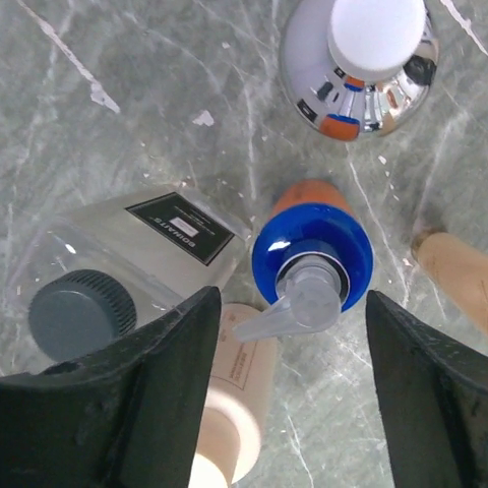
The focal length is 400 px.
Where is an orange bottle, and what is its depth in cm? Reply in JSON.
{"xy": [312, 255], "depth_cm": 15.4}
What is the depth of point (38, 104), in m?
0.30
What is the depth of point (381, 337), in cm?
12.3
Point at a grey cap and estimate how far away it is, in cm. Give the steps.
Pixel: (80, 314)
Edge pixels: (33, 337), (126, 290)
Size in the image = √((126 - 33)² + (337 - 290)²) = 104 px
Real size ≈ 3.6 cm
Depth = focal length × real size / size in the image = 400 × 3.6 / 104 = 13.8 cm
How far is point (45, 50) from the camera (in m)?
0.29
